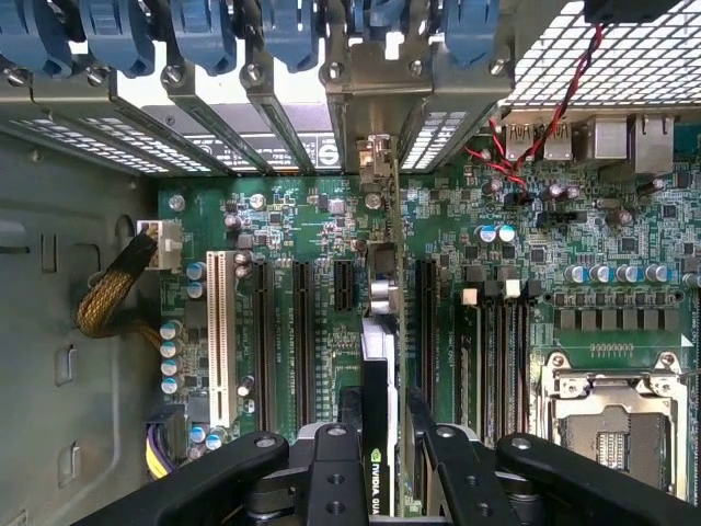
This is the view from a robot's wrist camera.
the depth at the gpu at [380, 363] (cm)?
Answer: about 15.0 cm
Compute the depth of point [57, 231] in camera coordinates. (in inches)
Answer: about 6.2 in
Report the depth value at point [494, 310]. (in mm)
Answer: about 214 mm
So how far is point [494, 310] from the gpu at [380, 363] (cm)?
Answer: about 8.9 cm
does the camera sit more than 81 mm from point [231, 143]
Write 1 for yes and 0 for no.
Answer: 1
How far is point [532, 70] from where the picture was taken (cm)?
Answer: about 14.2 cm
